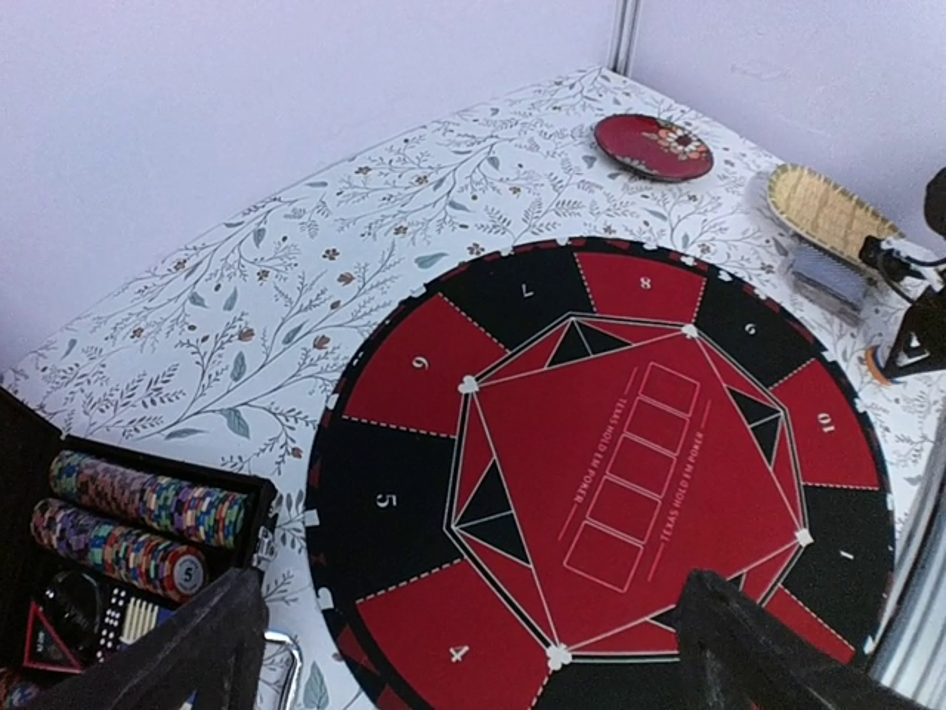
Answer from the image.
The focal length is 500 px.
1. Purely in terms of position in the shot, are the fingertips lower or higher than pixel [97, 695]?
higher
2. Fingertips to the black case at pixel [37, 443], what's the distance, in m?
0.406 meters
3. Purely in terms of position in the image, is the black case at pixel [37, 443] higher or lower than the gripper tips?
higher
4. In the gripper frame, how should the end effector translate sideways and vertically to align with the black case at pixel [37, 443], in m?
left: 0.350 meters, then down: 0.111 meters
